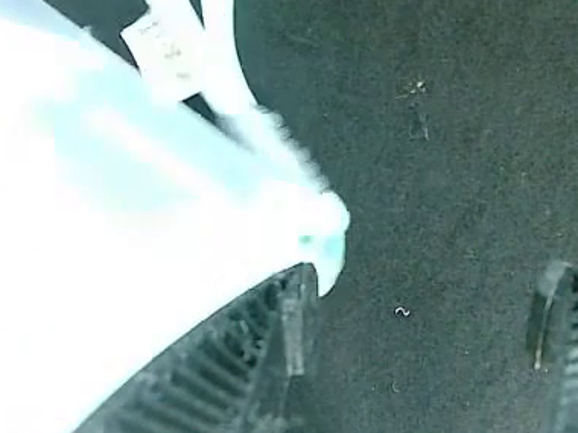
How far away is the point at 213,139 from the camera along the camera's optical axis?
22.3 centimetres

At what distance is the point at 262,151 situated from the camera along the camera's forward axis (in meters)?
0.232

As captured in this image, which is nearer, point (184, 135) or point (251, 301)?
point (251, 301)

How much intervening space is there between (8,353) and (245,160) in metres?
0.101

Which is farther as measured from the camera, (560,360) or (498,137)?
(498,137)

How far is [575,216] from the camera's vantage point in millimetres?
232

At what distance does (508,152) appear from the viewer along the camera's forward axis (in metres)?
0.231

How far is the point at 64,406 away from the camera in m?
0.240

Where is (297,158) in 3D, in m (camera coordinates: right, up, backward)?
(0.003, 0.020, -0.237)

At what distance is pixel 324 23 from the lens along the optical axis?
230mm

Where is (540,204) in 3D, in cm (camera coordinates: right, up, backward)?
(8.7, 0.4, -23.3)

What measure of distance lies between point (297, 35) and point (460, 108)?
61 mm

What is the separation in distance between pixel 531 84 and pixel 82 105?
0.482 feet

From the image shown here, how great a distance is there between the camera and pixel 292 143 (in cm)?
23.8

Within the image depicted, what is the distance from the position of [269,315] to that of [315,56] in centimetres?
13.5

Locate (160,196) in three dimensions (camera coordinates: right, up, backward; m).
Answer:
(-0.041, 0.006, -0.223)

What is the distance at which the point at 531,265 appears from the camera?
9.31 inches

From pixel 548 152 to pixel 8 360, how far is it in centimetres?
19.3

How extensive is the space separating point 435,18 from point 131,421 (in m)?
0.175

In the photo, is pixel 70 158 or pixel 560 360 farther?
pixel 70 158

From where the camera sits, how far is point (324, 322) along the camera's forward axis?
249mm
